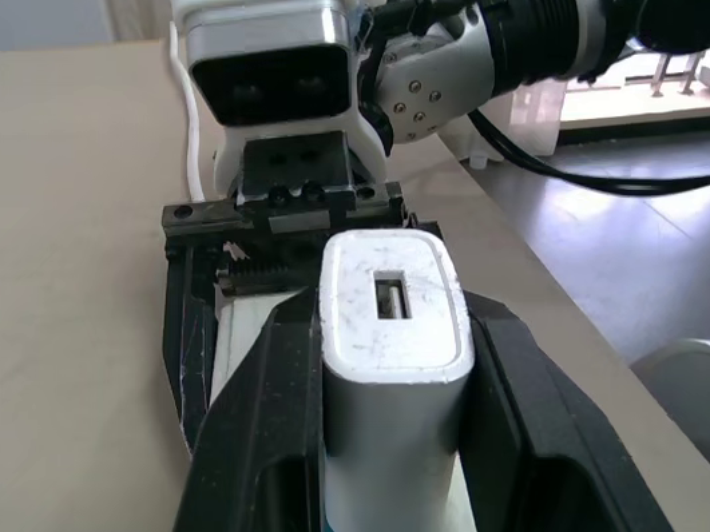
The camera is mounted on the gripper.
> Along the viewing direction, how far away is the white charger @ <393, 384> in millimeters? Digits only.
74
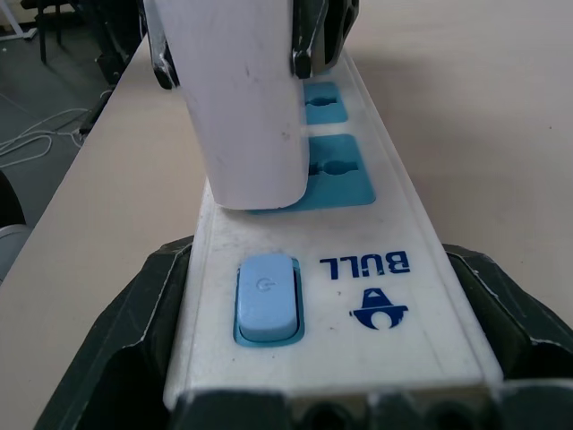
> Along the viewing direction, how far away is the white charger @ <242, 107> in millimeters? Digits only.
73
